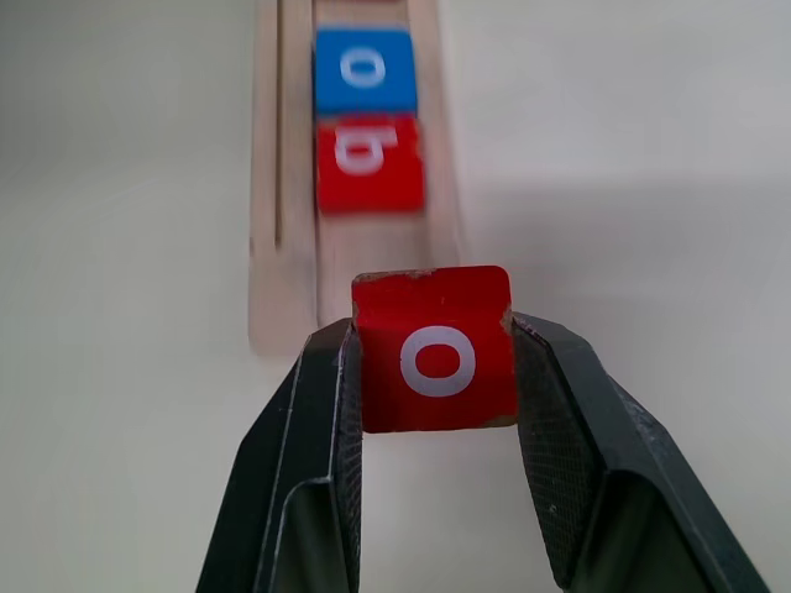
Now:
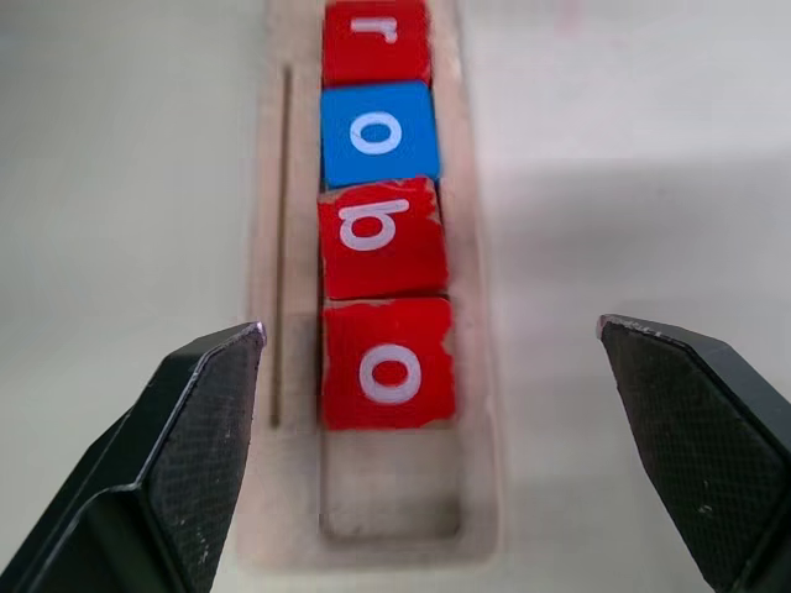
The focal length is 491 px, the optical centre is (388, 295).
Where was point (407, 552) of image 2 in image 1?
hidden
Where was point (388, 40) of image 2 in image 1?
out of view
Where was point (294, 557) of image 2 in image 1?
[287, 341]
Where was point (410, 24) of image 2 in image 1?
out of view
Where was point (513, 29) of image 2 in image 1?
out of view
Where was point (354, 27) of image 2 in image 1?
out of view
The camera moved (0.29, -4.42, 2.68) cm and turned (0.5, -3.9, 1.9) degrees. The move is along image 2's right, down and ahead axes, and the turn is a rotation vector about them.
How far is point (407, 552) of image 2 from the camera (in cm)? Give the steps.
In image 1: hidden, so can't triangulate
Estimated depth: about 10.7 cm
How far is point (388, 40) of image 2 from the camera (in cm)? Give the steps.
In image 1: out of view, so can't triangulate
Estimated depth: about 14.2 cm
